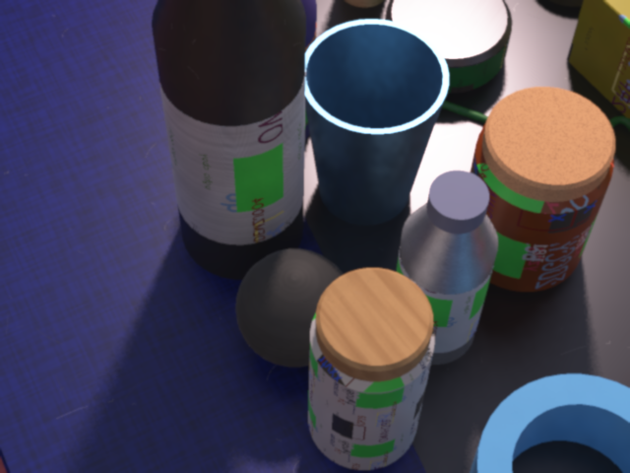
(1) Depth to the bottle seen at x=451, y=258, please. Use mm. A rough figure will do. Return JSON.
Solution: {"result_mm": 603}
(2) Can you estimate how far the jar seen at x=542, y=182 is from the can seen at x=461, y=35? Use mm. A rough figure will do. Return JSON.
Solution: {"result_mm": 188}
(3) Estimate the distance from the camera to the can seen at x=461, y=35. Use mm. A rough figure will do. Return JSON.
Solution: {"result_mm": 782}
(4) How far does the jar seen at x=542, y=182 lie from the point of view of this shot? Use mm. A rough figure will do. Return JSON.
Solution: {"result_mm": 627}
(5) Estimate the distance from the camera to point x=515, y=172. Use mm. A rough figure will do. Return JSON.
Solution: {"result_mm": 631}
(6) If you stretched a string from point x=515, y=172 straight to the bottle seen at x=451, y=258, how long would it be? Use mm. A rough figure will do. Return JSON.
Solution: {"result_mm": 65}
